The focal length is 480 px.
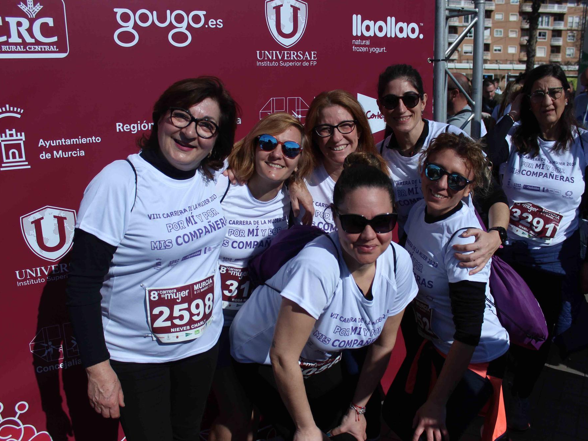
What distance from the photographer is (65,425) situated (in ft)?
8.83

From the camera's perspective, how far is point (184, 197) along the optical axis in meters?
1.99

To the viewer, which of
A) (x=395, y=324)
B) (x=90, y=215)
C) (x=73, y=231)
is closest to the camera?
(x=90, y=215)

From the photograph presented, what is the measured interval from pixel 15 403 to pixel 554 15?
89.8 meters

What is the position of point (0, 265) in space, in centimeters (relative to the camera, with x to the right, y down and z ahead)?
(-142, 22, 237)

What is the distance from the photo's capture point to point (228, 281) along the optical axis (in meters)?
2.38

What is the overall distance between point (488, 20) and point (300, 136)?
3195 inches

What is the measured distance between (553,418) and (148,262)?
300 cm

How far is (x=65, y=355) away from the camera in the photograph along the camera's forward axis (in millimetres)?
2626

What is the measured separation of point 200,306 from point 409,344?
1146 mm

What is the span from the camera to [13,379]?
2494mm

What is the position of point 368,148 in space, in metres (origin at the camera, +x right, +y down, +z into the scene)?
(0.40, -0.38, 2.56)

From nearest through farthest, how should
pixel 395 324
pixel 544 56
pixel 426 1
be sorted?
1. pixel 395 324
2. pixel 426 1
3. pixel 544 56

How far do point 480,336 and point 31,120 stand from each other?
7.48ft

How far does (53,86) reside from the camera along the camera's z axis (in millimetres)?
2376

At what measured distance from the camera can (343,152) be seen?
2490 mm

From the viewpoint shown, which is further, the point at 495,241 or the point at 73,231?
the point at 73,231

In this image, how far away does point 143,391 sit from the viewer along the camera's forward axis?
6.49 ft

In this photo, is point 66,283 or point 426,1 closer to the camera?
point 66,283

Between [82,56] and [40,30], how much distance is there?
203 mm

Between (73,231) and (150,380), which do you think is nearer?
(150,380)

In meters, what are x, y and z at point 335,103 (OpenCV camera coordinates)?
(0.21, -0.60, 2.45)

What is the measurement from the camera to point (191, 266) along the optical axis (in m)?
1.99
